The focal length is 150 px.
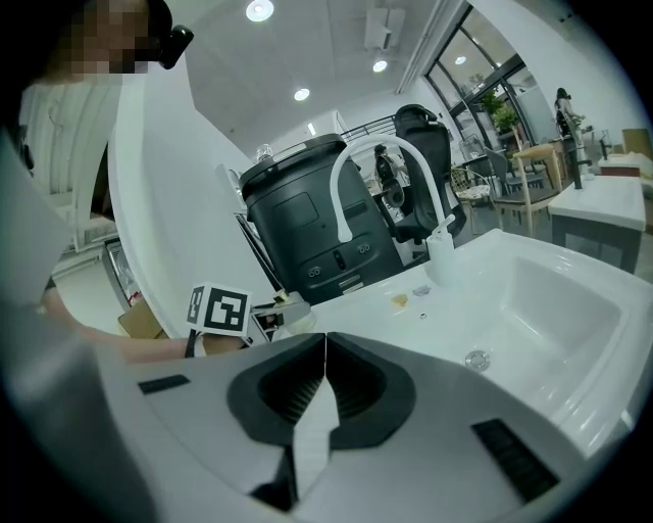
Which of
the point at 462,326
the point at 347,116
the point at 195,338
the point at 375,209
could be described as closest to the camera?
the point at 195,338

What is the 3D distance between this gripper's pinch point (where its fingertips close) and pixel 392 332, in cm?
25.4

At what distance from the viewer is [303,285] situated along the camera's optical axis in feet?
2.141

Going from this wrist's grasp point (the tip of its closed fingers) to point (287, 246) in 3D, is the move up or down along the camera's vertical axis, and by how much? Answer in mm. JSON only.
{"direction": "up", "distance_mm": 101}

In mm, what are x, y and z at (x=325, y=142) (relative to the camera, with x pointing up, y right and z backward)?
(435, -5, -499)

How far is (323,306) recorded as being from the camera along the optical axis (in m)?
0.426

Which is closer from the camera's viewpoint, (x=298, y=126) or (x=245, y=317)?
(x=245, y=317)

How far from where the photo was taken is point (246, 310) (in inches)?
7.57

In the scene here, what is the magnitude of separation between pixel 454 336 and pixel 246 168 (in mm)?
3159

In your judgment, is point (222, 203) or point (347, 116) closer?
point (222, 203)

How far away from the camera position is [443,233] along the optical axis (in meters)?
0.275

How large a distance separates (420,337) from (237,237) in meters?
0.530

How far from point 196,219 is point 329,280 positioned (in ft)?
1.678

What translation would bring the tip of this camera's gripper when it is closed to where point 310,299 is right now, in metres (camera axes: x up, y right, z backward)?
(-0.131, -0.067, -0.558)

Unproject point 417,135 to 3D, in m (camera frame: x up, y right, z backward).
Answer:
(0.648, 0.476, -0.613)

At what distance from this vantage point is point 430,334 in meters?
0.247

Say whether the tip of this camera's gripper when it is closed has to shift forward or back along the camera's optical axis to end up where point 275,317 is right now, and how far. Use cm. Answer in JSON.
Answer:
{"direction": "forward", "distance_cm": 12.8}

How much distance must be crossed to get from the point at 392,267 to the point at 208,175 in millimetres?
797

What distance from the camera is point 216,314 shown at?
0.537ft

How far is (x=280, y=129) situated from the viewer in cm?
400.6

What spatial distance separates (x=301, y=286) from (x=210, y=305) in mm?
498

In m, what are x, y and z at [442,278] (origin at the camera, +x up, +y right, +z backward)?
(-0.046, 0.262, -0.302)

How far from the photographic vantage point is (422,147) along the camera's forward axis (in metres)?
0.641

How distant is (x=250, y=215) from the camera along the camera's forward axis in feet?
2.115

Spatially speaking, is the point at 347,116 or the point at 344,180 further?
the point at 347,116

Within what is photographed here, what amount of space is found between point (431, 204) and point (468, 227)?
3.695 feet

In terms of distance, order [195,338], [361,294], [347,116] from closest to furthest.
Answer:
[195,338], [361,294], [347,116]
